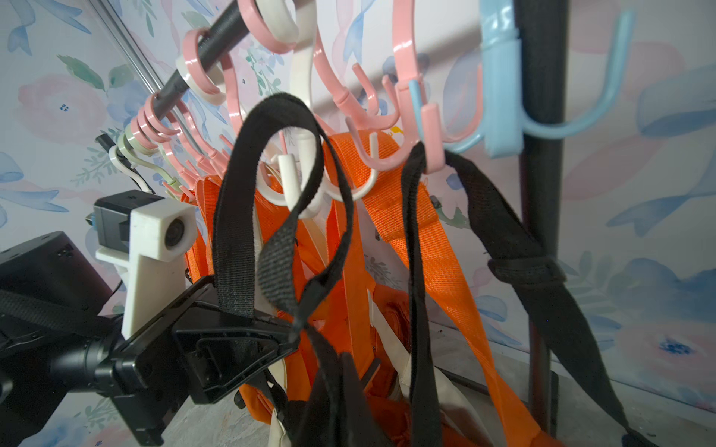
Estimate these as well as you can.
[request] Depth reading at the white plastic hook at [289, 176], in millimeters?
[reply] 121
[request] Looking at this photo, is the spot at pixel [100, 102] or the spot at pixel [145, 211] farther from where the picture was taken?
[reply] spot at pixel [100, 102]
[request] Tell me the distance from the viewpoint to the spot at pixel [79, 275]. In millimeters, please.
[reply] 187
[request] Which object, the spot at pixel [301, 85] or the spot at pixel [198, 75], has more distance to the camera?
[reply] spot at pixel [198, 75]
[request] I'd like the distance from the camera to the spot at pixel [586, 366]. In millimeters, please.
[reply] 158
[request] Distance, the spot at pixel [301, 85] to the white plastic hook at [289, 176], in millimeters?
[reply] 54
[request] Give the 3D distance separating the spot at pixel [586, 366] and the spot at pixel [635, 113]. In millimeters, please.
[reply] 223
